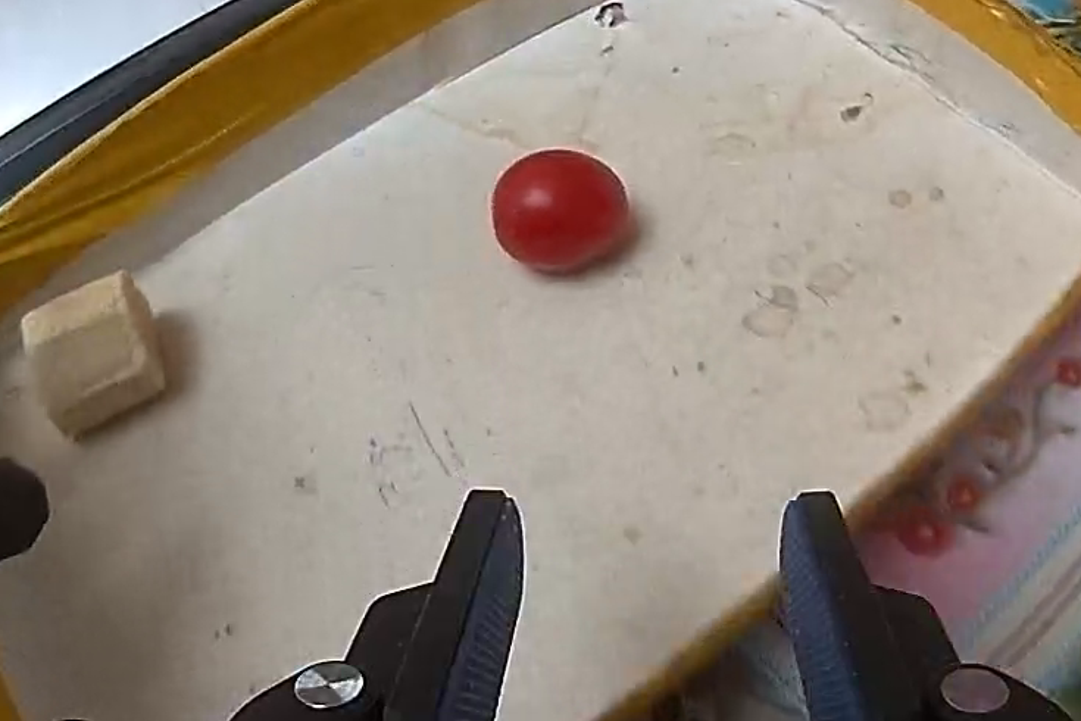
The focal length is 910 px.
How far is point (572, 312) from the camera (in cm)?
22.0
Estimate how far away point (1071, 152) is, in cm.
22.7
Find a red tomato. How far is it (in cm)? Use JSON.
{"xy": [561, 212], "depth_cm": 21.1}
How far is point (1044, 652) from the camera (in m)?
0.163
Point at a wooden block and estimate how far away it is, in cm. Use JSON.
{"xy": [96, 358], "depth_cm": 19.0}
